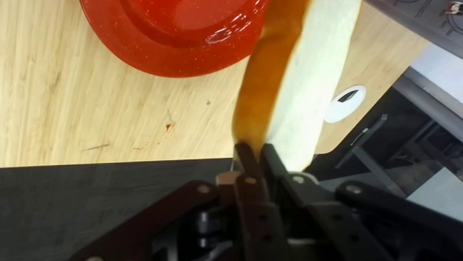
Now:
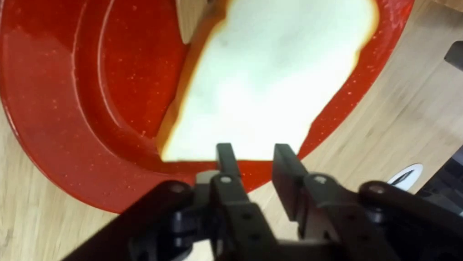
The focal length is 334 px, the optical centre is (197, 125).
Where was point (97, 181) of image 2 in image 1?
[117, 38]
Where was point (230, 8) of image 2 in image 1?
out of view
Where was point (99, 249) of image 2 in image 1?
on the gripper
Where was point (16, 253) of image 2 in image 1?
[61, 94]
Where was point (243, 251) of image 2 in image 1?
on the gripper
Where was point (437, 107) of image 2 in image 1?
[371, 31]
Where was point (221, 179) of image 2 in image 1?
on the gripper
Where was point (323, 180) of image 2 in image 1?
on the gripper
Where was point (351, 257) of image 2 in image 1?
on the gripper
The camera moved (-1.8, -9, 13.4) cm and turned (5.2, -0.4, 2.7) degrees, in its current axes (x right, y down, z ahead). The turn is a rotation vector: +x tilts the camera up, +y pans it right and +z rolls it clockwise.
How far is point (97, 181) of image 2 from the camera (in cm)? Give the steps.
Same point in image 1: (117, 38)
Lens distortion: small
Without the rotation = (117, 38) rotated by (-5.2, 0.4, -2.7) degrees = (118, 74)
Shift in y = 74 - 181 = -107 px
Pixels from centre = 74 - 125 = -51 px
Depth = (focal length * move down - pixels from centre * move ahead) / shift = (334 * (-9) - (-51) * 13.4) / (-107) = (-3006 - (-683.4)) / (-107) = -2322.6 / (-107) = 21.7 cm
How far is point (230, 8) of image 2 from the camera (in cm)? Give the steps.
Same point in image 1: out of view, so can't triangulate
Depth ~ 15.8 cm
